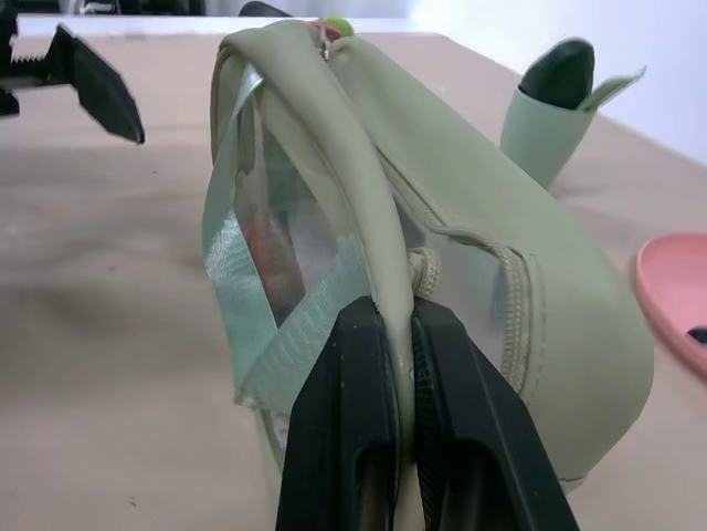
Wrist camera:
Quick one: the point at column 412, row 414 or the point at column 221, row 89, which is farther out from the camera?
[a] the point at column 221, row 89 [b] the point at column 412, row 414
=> a
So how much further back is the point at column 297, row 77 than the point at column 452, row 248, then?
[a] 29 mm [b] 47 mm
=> a
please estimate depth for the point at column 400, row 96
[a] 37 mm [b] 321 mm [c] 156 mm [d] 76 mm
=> c
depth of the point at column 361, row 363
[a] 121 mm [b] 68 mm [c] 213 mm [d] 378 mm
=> b
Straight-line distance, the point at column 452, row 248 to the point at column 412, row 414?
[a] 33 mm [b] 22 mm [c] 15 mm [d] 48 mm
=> d
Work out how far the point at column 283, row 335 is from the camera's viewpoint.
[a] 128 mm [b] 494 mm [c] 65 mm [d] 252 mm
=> a
